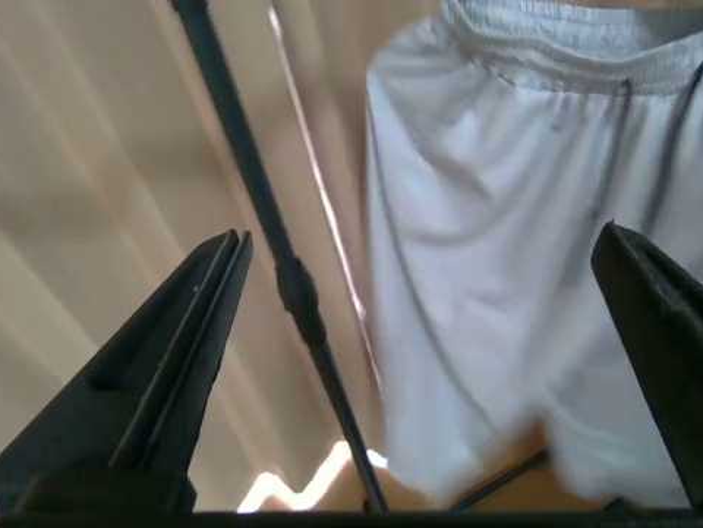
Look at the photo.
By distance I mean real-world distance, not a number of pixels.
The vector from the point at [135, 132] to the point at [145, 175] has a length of 0.05 m.
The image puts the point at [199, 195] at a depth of 0.57 m.
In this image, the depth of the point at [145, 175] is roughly 0.52 m.
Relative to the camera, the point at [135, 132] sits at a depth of 0.50 m.
